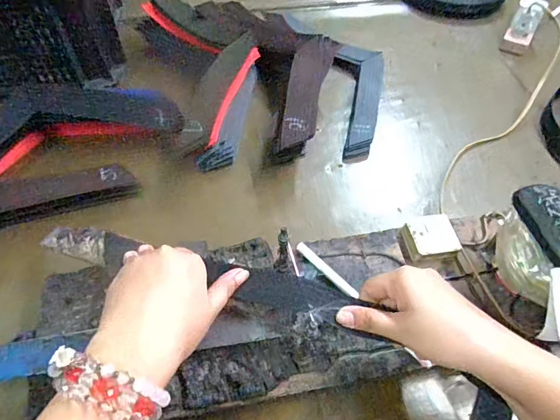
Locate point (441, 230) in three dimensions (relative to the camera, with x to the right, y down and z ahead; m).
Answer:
(0.171, 0.022, 0.437)

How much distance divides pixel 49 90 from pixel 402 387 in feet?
1.86

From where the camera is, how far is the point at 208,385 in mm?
351

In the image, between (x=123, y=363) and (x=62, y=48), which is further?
(x=62, y=48)

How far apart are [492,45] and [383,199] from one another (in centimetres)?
41.8

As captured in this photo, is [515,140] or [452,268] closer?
[452,268]

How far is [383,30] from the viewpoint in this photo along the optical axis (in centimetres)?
75.4

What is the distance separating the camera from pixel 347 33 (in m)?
0.74

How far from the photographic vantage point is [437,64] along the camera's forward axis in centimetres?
68.4

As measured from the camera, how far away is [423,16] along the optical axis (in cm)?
79.5

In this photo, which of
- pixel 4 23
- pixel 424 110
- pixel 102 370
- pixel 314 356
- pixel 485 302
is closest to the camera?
pixel 102 370

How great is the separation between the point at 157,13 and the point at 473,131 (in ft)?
1.68

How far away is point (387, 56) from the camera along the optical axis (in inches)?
27.81

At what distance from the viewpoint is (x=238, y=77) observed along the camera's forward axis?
0.57 m

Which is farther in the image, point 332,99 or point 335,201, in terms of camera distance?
point 332,99

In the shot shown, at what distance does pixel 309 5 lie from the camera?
0.80 meters

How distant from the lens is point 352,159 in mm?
561

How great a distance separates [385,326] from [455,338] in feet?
0.16

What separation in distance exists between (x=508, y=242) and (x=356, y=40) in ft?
1.60

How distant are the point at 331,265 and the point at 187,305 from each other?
0.18 m

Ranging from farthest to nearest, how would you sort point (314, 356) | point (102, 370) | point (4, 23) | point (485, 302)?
point (4, 23)
point (485, 302)
point (314, 356)
point (102, 370)

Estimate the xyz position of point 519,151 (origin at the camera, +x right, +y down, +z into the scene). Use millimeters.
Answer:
(326, -80, 562)

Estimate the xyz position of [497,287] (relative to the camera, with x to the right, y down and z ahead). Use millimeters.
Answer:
(217, 78, 413)
